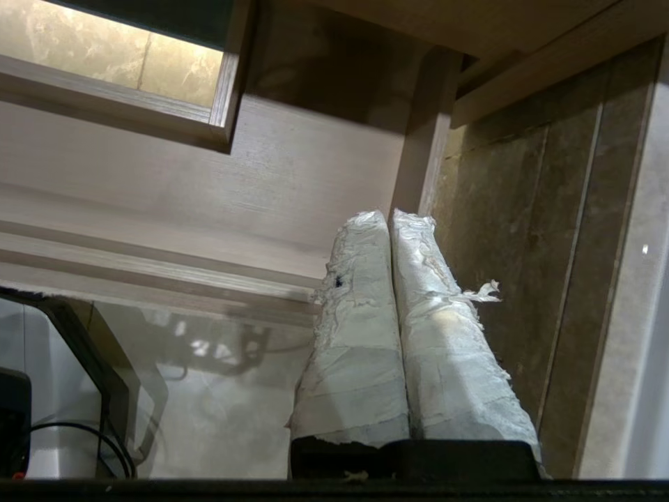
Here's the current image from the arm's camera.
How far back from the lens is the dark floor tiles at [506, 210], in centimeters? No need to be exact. 55 centimeters
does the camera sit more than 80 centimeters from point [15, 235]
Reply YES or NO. NO
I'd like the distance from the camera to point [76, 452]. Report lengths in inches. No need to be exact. 25 inches
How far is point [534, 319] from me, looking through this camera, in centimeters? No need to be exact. 46 centimeters
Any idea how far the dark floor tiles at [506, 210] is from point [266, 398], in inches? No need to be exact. 24 inches
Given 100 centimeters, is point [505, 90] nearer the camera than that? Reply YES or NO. YES
